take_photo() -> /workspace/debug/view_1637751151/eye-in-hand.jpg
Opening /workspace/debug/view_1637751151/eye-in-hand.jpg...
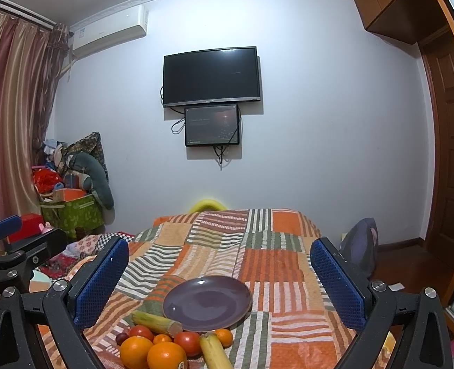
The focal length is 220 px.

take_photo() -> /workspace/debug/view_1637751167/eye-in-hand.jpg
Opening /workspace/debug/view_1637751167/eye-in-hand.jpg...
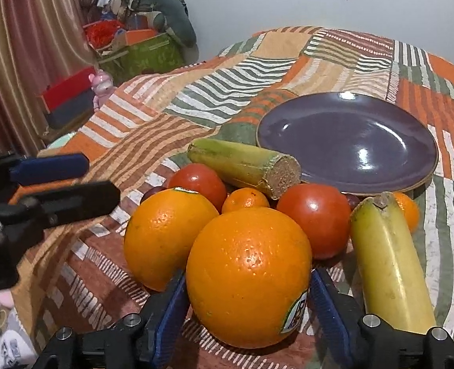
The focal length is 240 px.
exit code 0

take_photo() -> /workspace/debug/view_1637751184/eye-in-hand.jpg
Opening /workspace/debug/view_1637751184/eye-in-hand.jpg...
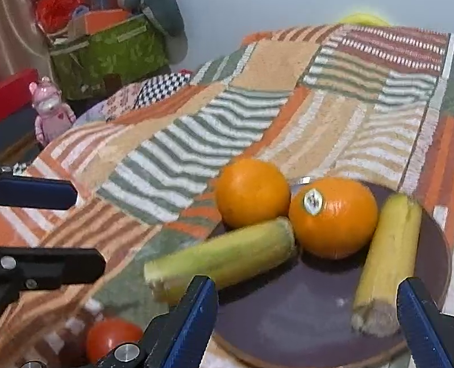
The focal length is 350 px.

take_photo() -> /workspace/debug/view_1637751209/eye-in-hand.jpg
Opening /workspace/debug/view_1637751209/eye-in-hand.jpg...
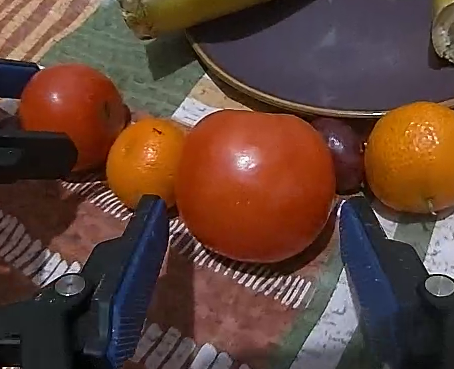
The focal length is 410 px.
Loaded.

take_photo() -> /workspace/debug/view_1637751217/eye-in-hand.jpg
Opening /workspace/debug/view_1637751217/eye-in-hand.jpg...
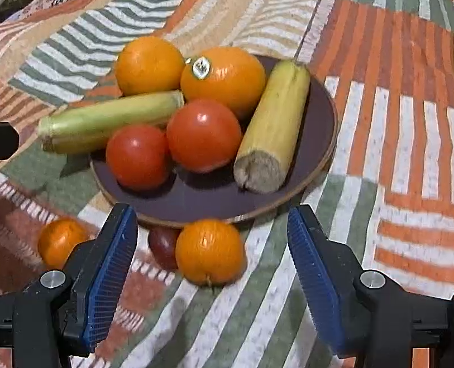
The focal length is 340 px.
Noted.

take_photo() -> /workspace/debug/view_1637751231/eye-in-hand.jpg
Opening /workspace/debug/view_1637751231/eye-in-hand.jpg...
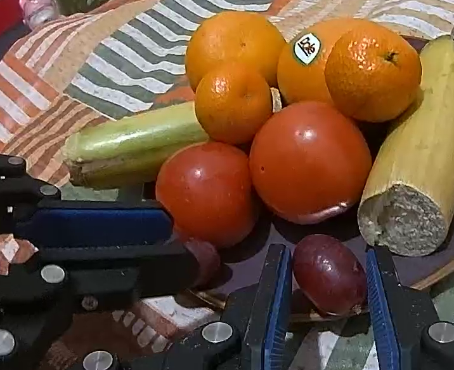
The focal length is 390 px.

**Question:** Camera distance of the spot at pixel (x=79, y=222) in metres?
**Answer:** 0.13

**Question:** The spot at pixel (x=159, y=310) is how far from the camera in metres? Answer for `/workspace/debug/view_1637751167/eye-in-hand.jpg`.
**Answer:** 0.08

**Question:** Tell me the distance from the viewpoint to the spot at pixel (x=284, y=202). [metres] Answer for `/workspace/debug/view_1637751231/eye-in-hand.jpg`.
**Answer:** 0.15

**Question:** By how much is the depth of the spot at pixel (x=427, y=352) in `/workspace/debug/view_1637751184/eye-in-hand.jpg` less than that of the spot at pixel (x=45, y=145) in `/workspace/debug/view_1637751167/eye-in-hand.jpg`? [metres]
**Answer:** 0.75

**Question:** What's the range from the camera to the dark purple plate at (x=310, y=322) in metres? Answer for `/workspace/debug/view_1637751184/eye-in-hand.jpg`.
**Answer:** 0.22

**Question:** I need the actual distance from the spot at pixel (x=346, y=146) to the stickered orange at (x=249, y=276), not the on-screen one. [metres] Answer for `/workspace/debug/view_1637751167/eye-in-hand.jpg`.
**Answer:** 0.20

